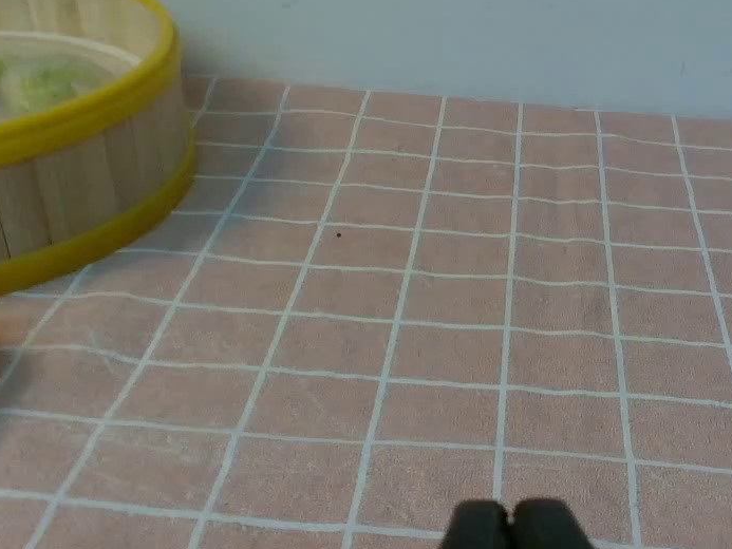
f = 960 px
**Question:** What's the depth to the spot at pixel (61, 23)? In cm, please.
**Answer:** 59.6 centimetres

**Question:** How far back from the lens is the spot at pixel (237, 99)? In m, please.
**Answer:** 0.609 metres

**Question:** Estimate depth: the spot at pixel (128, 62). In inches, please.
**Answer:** 22.3 inches

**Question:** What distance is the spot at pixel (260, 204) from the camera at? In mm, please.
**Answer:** 502 millimetres

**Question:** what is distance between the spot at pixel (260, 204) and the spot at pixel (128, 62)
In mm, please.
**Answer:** 130 millimetres

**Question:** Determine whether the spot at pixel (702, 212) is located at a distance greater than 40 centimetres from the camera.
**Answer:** Yes

